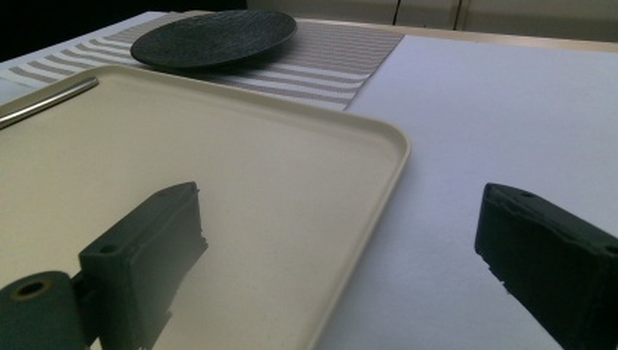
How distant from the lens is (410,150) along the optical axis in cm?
21.0

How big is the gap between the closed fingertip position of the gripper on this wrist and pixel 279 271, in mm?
70

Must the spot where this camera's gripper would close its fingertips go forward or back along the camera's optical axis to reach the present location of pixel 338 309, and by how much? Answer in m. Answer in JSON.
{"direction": "forward", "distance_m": 0.034}

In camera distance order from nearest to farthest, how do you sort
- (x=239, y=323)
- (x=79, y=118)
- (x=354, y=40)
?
(x=239, y=323)
(x=79, y=118)
(x=354, y=40)

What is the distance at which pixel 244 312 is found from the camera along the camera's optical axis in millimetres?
148

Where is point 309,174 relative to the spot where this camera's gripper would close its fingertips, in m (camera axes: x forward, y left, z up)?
(0.101, 0.008, 0.007)

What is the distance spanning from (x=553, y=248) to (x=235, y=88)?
270mm

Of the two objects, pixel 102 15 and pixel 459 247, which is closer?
pixel 459 247

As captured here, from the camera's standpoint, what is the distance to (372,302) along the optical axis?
148mm

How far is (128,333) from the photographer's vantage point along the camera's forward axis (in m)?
0.061

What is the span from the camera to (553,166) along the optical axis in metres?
0.206

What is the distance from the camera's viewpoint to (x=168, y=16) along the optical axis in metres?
0.565

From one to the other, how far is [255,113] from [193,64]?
4.85 inches

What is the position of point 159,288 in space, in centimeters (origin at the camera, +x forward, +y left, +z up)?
(6.9, 3.3, -2.5)

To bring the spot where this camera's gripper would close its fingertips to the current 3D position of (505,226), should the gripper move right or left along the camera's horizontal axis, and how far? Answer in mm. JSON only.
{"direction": "right", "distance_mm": 42}

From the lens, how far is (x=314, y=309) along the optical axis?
146mm

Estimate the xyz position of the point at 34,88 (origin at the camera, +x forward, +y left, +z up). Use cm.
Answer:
(36.6, 31.9, 10.1)

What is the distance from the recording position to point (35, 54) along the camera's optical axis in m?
0.453

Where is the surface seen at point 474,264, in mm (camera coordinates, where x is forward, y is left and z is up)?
(159, -84, -45)

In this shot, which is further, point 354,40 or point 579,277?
point 354,40

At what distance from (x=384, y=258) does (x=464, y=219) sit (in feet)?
0.180

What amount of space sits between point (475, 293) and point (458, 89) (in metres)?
0.203

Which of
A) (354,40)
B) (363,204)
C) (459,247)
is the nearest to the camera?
(459,247)

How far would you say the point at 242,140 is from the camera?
0.248 m

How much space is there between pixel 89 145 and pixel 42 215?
0.077 meters

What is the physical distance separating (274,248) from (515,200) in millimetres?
121
